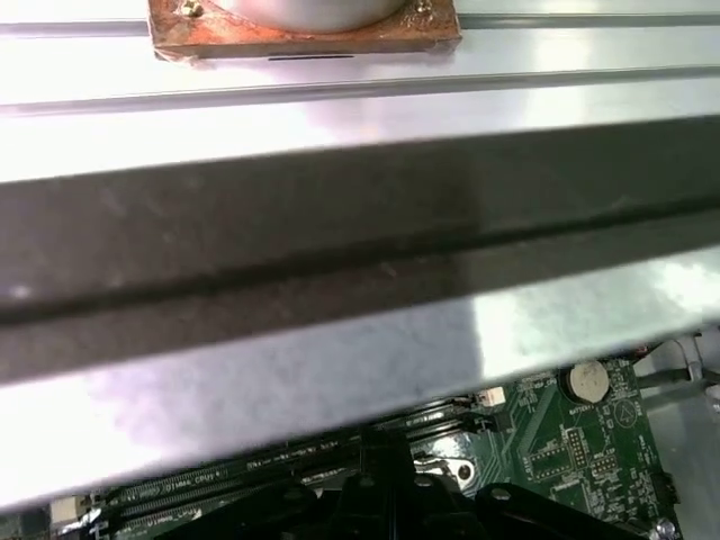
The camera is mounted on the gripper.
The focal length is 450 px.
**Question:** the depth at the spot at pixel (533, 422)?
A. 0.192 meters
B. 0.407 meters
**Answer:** A. 0.192 meters

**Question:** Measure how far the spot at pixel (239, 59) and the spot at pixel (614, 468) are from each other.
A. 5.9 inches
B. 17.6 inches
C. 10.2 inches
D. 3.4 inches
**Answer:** C. 10.2 inches

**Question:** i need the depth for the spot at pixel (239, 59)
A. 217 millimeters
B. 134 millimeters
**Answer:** A. 217 millimeters

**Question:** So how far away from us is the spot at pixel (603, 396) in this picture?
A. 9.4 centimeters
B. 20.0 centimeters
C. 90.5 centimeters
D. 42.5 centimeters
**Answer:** B. 20.0 centimeters

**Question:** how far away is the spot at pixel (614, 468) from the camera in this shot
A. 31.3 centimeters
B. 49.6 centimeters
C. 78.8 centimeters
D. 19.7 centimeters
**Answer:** D. 19.7 centimeters

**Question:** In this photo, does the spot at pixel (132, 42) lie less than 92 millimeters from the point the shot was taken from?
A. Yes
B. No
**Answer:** B. No

